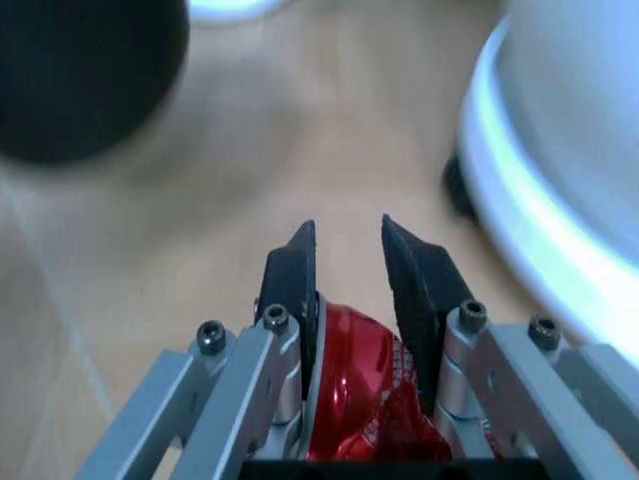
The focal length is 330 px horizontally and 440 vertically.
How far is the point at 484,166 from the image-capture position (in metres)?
0.302

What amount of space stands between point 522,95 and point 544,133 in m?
0.034

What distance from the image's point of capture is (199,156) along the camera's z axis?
0.404 meters

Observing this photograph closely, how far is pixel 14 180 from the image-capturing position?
0.390 meters

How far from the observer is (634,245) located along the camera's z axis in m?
0.214

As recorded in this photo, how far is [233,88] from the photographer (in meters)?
0.467

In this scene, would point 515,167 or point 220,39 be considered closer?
point 515,167

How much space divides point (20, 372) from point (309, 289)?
33.3cm

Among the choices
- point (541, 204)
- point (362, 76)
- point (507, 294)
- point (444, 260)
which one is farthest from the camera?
point (362, 76)

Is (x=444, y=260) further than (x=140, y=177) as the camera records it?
No

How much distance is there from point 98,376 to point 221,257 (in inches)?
5.24

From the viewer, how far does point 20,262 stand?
338 millimetres

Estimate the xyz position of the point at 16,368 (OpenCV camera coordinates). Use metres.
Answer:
(-0.270, 0.083, 0.289)

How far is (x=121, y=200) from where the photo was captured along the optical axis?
0.373 metres

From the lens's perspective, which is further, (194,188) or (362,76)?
(362,76)

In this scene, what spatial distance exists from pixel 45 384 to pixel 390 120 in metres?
0.432

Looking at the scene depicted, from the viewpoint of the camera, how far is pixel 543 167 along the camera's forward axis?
0.832 feet

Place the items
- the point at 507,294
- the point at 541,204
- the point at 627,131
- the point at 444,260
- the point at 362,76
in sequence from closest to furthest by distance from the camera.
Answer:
the point at 444,260 < the point at 627,131 < the point at 541,204 < the point at 507,294 < the point at 362,76

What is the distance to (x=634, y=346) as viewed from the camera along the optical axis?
230 mm

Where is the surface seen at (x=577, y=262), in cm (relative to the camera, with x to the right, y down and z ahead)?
(19.4, 1.0, 23.8)

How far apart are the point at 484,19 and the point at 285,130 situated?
395 mm

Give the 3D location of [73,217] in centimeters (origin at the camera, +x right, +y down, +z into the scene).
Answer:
(-27.5, -2.3, 36.2)

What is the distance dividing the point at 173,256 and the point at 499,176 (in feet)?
1.055
